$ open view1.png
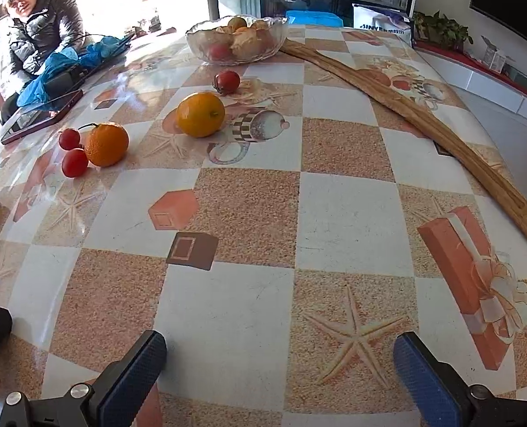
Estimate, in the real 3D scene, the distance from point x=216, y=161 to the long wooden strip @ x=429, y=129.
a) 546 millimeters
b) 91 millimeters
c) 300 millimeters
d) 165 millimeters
d
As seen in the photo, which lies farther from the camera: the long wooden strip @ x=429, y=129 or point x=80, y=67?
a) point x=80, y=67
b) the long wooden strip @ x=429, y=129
a
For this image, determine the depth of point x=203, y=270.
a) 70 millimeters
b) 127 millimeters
b
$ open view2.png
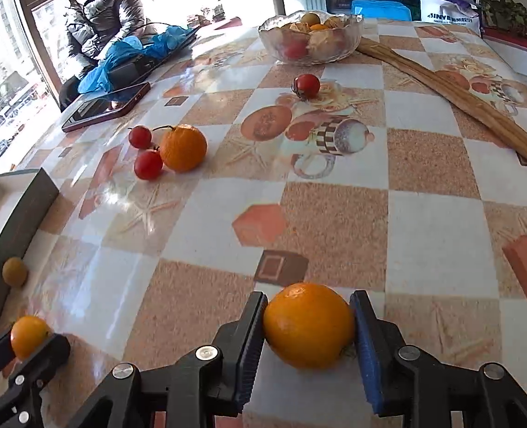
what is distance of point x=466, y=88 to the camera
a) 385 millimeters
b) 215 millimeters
b
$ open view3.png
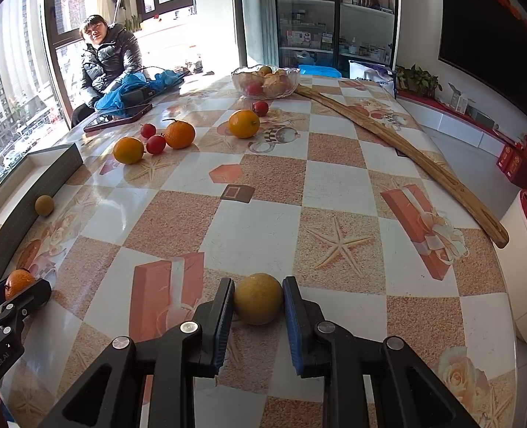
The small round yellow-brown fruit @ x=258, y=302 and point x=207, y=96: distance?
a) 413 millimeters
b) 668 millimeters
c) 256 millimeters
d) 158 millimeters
a
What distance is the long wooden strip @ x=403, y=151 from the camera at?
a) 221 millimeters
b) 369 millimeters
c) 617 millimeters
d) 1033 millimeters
a
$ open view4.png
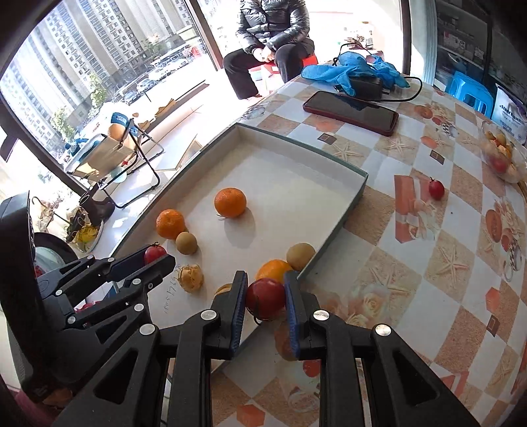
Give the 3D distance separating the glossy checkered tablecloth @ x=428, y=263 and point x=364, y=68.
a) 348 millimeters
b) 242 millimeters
a
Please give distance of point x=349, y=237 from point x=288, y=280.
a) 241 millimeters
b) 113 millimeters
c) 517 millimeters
b
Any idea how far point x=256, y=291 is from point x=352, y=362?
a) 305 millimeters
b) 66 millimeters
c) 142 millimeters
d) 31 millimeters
b
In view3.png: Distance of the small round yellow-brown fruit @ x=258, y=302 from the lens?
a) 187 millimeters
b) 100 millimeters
b
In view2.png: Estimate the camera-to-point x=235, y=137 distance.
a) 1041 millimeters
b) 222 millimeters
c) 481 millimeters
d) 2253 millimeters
b
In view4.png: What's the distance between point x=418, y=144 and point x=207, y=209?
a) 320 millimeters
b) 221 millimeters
a
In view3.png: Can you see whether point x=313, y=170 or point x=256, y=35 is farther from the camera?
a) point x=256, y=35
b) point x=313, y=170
a
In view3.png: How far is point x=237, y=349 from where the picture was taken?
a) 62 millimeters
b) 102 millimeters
b
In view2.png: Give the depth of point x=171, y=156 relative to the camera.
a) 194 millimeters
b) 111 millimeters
a
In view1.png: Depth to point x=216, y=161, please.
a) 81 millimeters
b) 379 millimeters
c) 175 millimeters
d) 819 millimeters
c
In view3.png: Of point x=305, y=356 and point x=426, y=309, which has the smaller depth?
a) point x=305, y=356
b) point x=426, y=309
a
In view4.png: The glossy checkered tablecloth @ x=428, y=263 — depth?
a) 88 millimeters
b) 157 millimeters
b
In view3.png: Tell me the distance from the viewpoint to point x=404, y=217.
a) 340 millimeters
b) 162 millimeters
b
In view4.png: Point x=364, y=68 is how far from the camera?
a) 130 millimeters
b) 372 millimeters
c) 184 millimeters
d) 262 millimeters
d
